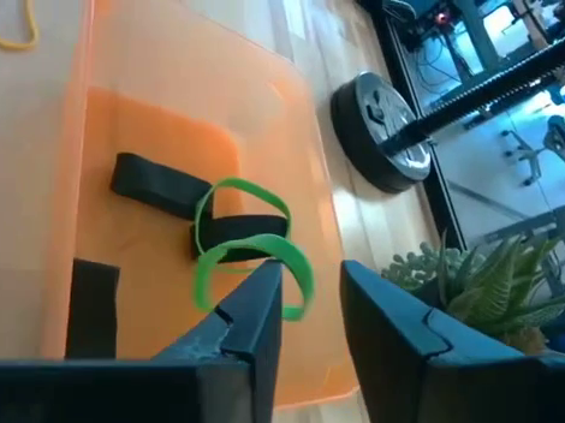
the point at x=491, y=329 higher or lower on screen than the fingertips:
Lower.
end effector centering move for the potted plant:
Right 0.107 meters; down 0.069 meters.
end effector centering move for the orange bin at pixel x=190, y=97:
Left 0.069 meters; up 0.037 meters.
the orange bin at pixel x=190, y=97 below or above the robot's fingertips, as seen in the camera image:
Above.
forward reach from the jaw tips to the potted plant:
0.109 meters.
